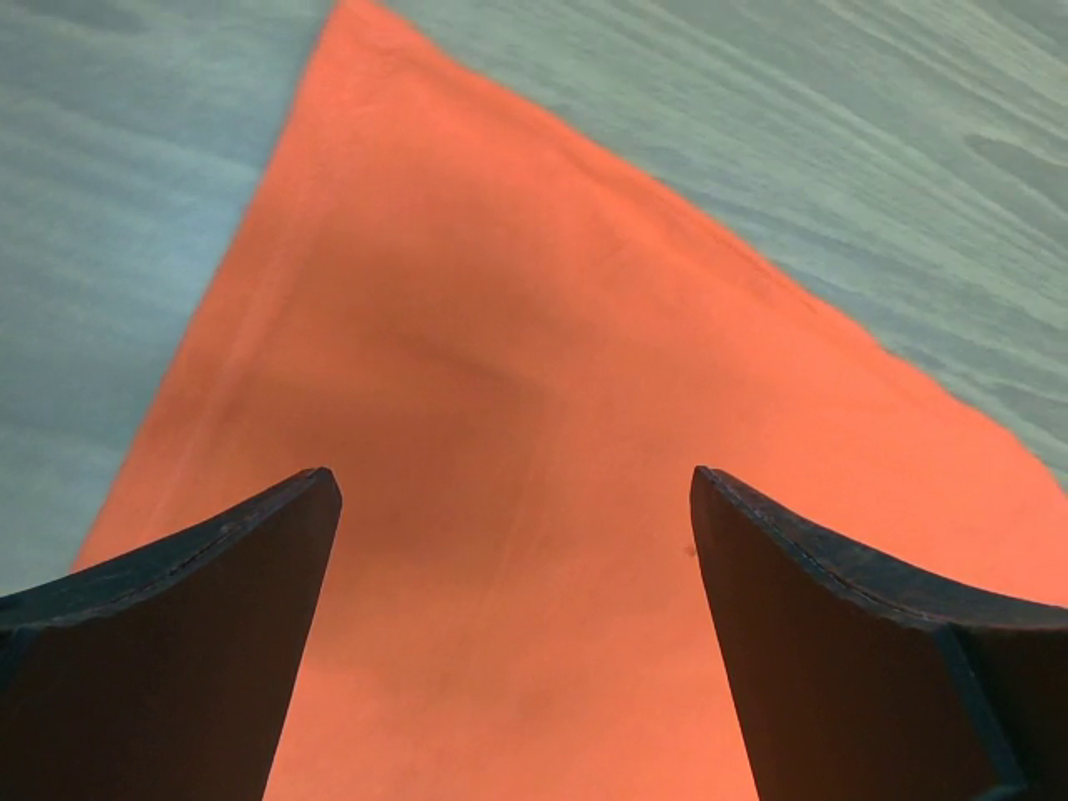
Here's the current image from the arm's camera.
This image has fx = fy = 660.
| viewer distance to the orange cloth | 19.1 centimeters |
